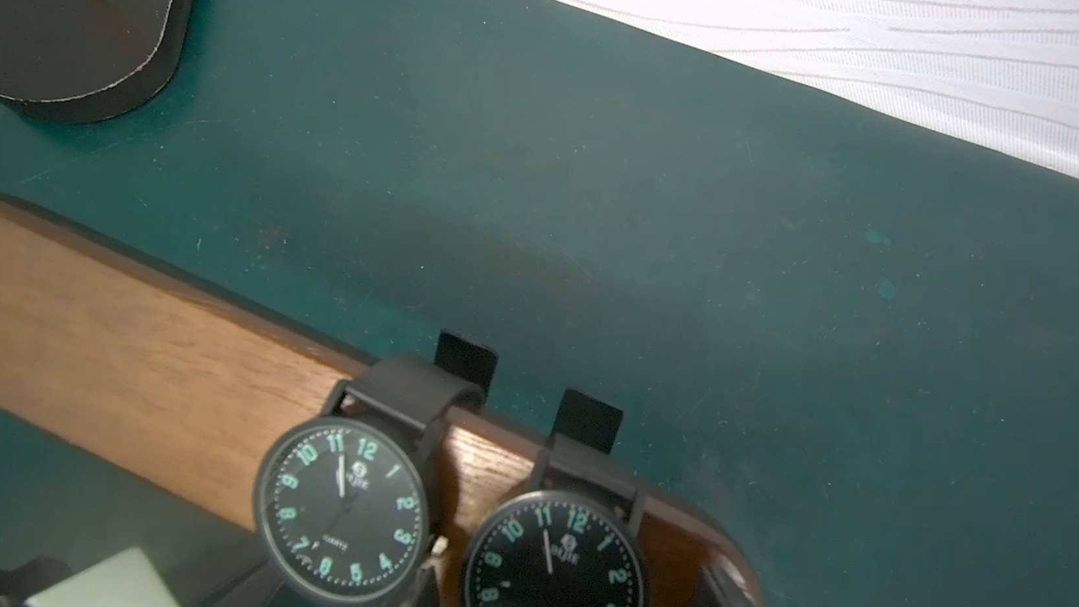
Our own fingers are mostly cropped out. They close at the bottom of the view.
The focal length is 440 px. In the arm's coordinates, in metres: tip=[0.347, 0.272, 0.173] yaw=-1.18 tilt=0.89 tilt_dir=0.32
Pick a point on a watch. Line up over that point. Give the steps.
Watch: at (556, 592)
Where the gripper would land: (563, 594)
Gap right in the image ≈ -0.002 m
Gap up in the image ≈ 0.001 m
Image right, in the arm's axes = (cos(yaw), sin(yaw)) = (cos(-1.18), sin(-1.18)) = (0.381, -0.925)
Image up, in the arm's axes = (-sin(yaw), cos(yaw)) = (0.925, 0.381)
Move = gap right × image right + gap up × image up = -0.002 × (0.381, -0.925) + 0.001 × (0.925, 0.381) = (0.000, 0.002) m
Target = tip + move = (0.347, 0.272) + (0.000, 0.002) = (0.347, 0.274) m
Distance to move = √(0.000² + 0.002²) = 0.002 m
Lined up before the move (within 0.02 m)? 0.002 < 0.02, so yes
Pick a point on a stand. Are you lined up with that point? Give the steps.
Stand: at (123, 343)
Where the gripper would land: (563, 594)
Gap right in the image ≈ -0.109 m
Gap up in the image ≈ 0.051 m
Image right, in the arm's axes = (cos(yaw), sin(yaw)) = (cos(-1.18), sin(-1.18)) = (0.381, -0.925)
Image up, in the arm's axes = (-sin(yaw), cos(yaw)) = (0.925, 0.381)
Move = gap right × image right + gap up × image up = -0.109 × (0.381, -0.925) + 0.051 × (0.925, 0.381) = (0.006, 0.120) m
Target = tip + move = (0.347, 0.272) + (0.006, 0.120) = (0.353, 0.392) m
Distance to move = √(0.006² + 0.120²) = 0.120 m
Lined up (within 0.02 m)? 0.120 ≥ 0.02, so no
